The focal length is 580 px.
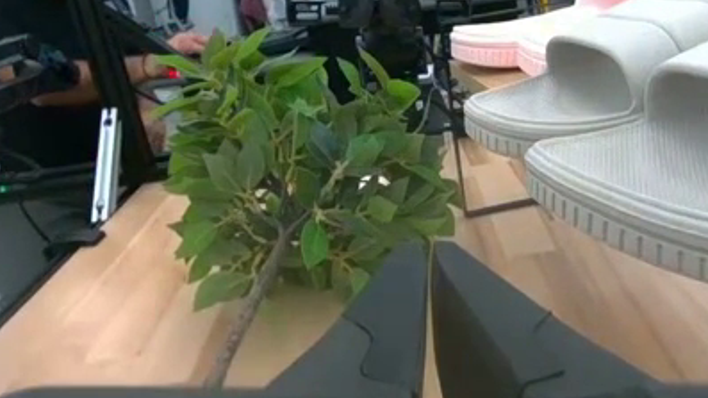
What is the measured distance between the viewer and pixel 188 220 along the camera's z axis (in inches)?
16.86

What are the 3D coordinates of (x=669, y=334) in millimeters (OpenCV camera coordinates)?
(196, 84, 353)

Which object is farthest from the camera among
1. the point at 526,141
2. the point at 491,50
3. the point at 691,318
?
the point at 491,50

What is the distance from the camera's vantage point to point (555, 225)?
1.636 feet

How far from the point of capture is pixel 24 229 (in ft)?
2.753

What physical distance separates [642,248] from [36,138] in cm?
92.1

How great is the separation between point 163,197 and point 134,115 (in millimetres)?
122

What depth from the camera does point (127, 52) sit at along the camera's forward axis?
2.493 feet

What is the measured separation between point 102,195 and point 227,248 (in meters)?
0.360

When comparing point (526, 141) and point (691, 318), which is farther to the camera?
point (691, 318)

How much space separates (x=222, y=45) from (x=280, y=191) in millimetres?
116

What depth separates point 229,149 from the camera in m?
0.396

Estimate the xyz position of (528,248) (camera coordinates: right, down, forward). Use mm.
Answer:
(145, 41, 474)

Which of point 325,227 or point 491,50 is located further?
point 491,50

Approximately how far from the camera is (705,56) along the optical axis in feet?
0.607

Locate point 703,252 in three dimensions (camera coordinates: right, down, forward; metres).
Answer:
(0.089, 0.014, 0.143)

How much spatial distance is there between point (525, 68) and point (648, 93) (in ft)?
0.637

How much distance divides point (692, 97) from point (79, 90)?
89.2cm

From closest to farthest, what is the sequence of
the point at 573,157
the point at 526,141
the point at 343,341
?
the point at 343,341 → the point at 573,157 → the point at 526,141

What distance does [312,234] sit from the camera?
0.363 metres

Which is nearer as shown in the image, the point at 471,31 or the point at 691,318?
the point at 691,318

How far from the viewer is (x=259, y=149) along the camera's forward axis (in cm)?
39.2

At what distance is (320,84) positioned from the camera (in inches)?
16.40
